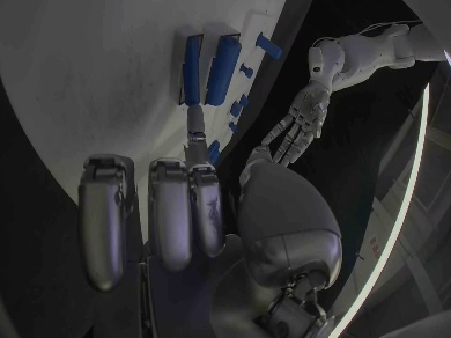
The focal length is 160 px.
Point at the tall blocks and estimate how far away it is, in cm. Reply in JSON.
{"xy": [224, 66], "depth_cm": 14.9}
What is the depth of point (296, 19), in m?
0.44
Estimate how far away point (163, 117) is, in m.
0.15
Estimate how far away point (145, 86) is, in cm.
11.1
